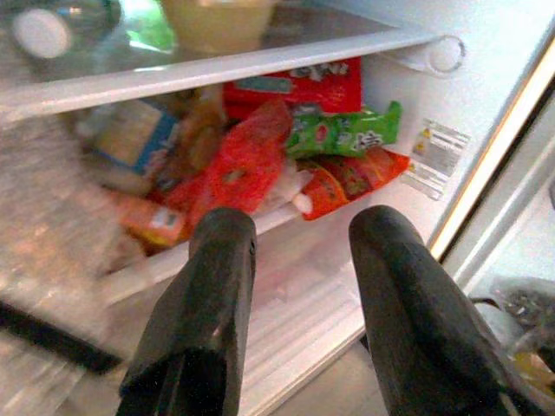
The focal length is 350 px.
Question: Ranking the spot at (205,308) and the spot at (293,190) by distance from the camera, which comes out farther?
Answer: The spot at (293,190)

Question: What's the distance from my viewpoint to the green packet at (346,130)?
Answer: 15.7 inches

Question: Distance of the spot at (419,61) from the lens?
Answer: 16.1 inches

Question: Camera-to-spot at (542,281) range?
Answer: 17.9 inches

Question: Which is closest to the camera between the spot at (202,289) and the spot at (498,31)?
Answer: The spot at (202,289)

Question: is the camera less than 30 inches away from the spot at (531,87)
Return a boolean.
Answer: True

